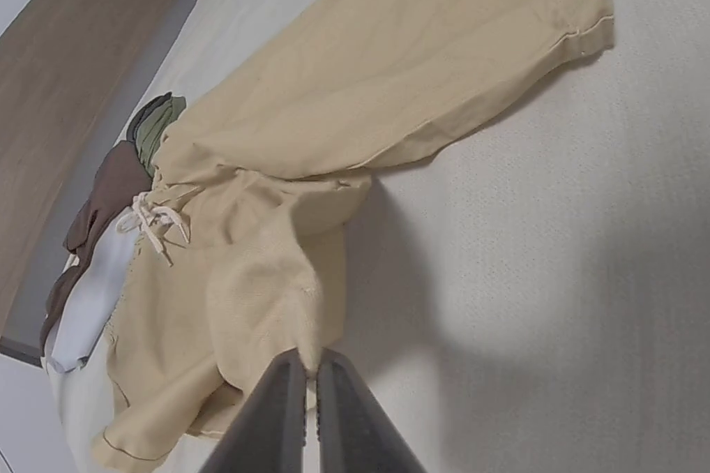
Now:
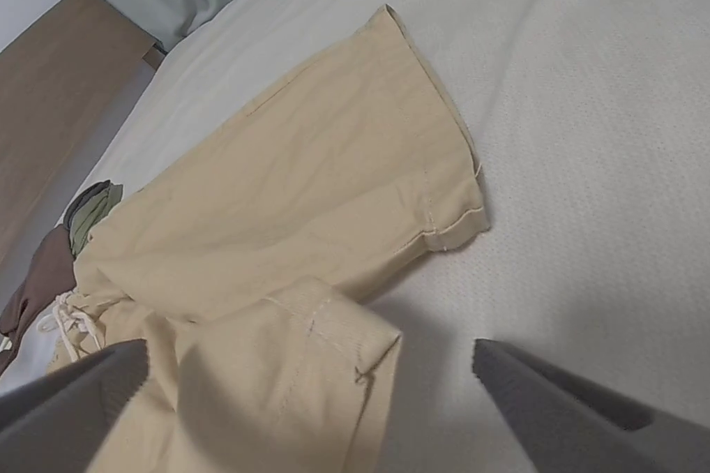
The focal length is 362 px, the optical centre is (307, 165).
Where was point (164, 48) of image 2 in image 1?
out of view
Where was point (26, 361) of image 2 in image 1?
[101, 263]
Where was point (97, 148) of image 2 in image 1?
[146, 72]
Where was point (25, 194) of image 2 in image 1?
[79, 122]
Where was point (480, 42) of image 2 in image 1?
out of view
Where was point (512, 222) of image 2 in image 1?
[632, 40]
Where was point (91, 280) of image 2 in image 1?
[180, 163]
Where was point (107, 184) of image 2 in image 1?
[169, 96]
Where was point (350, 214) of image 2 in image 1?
[487, 34]
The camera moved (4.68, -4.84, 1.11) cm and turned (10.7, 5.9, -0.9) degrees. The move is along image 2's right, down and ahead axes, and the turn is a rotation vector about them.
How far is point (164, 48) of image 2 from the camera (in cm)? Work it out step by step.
In image 1: out of view, so can't triangulate
Estimated depth ~ 138.1 cm
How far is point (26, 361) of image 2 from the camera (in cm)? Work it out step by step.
In image 1: (101, 263)
Lens distortion: too large to triangulate
Estimated depth ~ 37.8 cm
